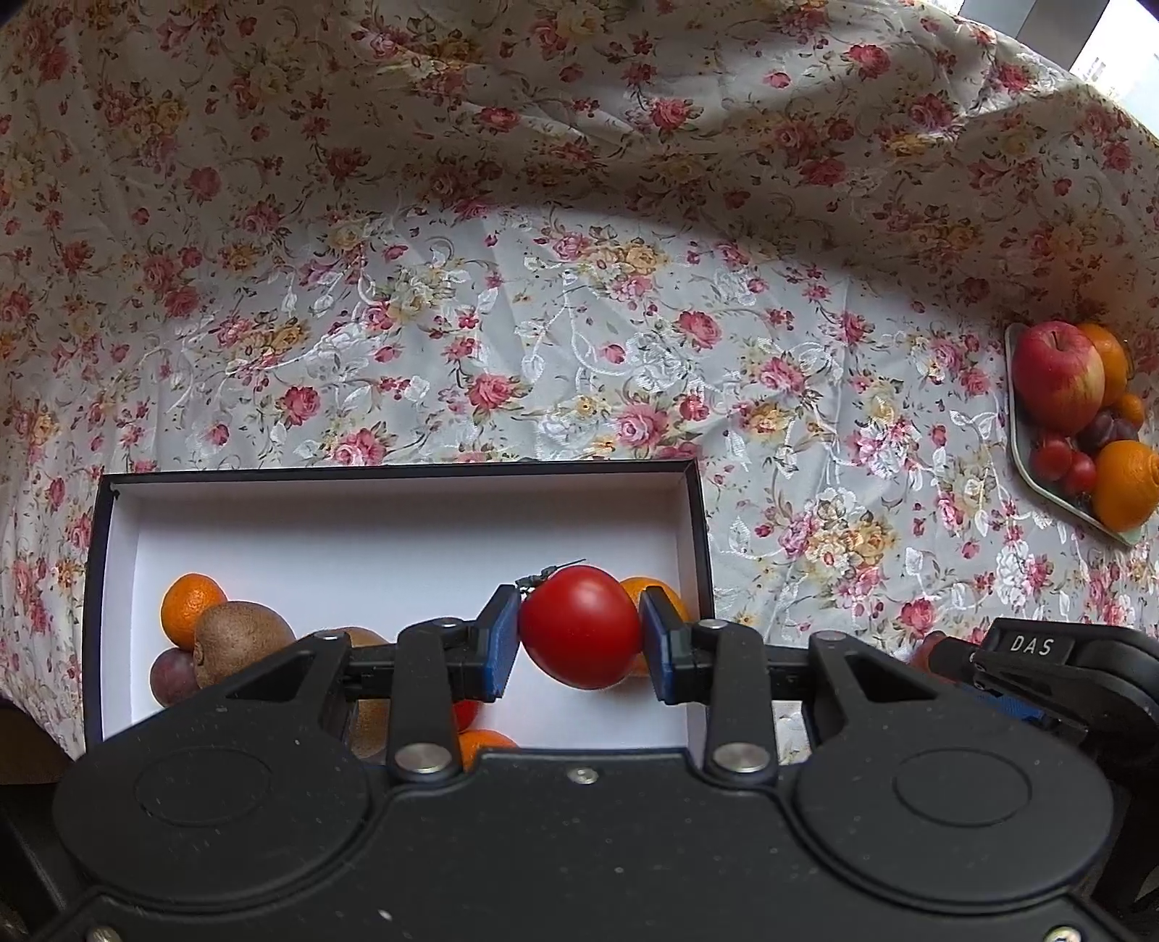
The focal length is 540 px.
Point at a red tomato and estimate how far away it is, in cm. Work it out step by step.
Position in the image: (579, 627)
Opposite edges: (534, 591), (634, 666)
Apparent size = √((634 − 534)² + (666 − 591)²) = 125 px
Real size ≈ 3.1 cm
Depth = focal length × real size ÷ apparent size = 540 × 3.1 ÷ 125 = 13.4 cm
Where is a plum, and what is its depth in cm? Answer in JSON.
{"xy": [173, 677], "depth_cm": 19.0}
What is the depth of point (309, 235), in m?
0.31
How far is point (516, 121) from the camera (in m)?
0.28
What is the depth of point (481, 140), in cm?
29.4
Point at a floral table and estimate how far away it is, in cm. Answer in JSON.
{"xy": [579, 348], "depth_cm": 28.8}
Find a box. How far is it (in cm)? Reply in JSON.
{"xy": [406, 507], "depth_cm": 25.0}
